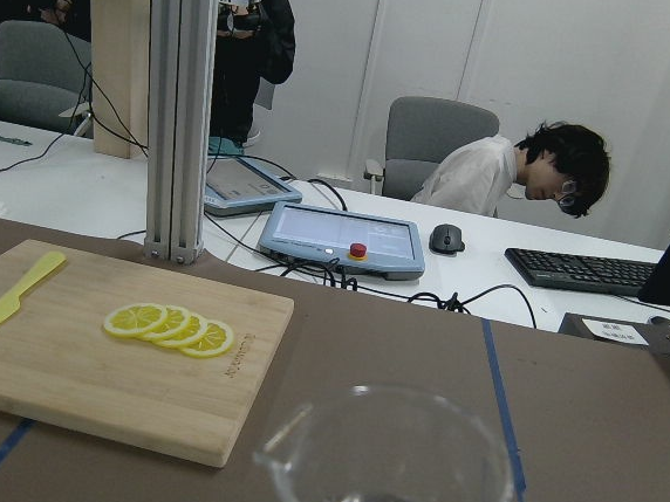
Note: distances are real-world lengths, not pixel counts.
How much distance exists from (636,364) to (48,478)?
621 millimetres

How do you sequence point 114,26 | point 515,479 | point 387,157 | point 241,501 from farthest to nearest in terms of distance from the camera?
point 387,157 > point 114,26 > point 515,479 > point 241,501

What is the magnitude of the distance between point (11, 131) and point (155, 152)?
96.5 cm

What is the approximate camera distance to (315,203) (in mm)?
1202

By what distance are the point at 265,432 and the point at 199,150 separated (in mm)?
323

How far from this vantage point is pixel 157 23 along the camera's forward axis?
55.9cm

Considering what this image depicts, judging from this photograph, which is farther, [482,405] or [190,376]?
[482,405]

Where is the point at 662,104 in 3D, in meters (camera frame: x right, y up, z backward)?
(1.410, 0.631, -2.329)

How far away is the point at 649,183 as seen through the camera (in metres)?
2.37

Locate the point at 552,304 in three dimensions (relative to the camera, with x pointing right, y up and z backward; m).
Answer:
(0.390, -0.097, -0.976)

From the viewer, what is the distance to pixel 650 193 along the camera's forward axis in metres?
2.35

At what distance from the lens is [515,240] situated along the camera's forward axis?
1.23 metres

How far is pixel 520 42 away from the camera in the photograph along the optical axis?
2.30 metres

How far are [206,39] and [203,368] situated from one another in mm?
335

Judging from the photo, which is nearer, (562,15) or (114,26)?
(114,26)

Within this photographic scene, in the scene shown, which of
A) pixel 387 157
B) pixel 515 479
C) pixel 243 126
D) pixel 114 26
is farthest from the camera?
pixel 387 157

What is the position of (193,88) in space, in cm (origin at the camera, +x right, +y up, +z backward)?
(-15.2, 17.6, -58.2)

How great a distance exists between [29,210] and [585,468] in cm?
95.5

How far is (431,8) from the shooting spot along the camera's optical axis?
89.46 inches

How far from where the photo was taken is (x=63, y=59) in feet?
7.37

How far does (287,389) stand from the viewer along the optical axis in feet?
1.67

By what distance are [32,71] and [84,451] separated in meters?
2.36

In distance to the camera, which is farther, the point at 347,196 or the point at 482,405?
the point at 347,196
